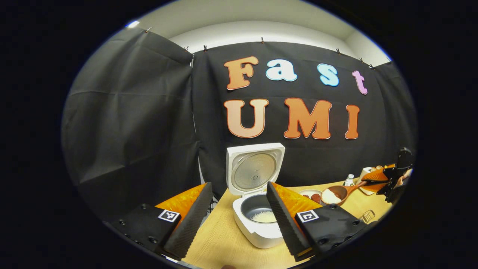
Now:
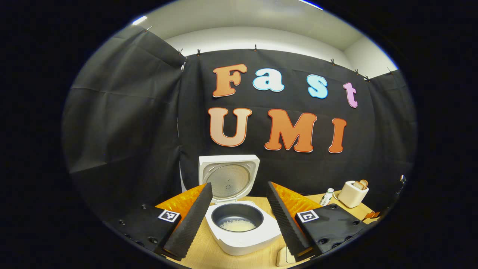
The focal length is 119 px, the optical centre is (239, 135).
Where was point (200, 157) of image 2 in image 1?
[228, 149]
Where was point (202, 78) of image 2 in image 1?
[213, 72]
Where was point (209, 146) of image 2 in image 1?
[227, 139]
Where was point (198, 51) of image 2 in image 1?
[205, 47]
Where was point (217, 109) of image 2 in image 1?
[233, 101]
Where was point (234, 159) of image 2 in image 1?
[261, 148]
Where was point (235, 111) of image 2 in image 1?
[252, 102]
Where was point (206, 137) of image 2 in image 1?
[224, 130]
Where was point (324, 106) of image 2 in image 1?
[337, 93]
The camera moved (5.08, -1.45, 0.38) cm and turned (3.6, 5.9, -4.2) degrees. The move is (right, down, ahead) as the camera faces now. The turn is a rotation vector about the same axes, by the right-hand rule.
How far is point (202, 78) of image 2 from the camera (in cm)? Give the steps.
Match in image 1: (213, 72)
Lens distortion: too large to triangulate
Depth ≈ 90.0 cm
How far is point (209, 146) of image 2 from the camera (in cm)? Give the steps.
Match in image 1: (227, 139)
Lens distortion: small
With the camera's turn undone = (227, 139) rotated by (-3.6, -5.9, 4.2) degrees = (214, 145)
Parallax in x = 214 − 209 = 5 px, too small to triangulate
Depth ≈ 90.8 cm
